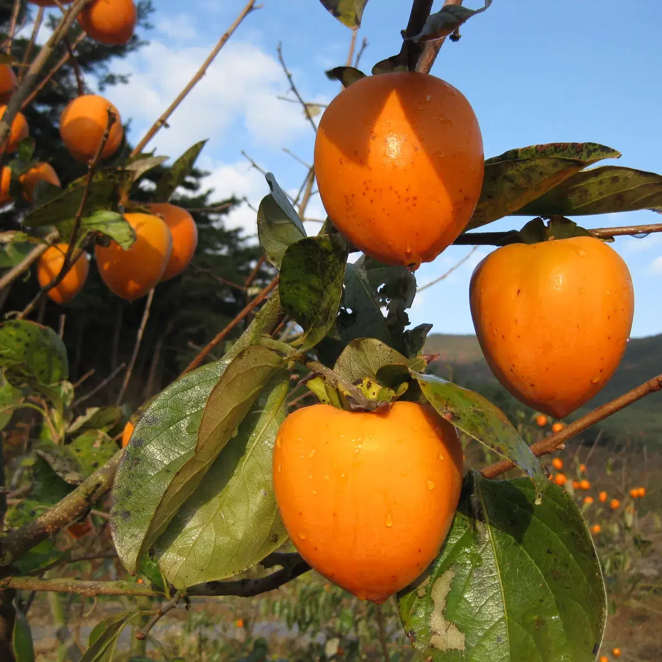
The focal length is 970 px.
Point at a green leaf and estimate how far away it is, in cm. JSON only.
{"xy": [217, 428], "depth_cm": 37.7}
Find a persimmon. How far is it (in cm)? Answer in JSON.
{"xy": [367, 491], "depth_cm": 34.8}
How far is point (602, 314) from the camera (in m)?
0.39
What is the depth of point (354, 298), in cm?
48.0
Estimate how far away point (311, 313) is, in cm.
40.6
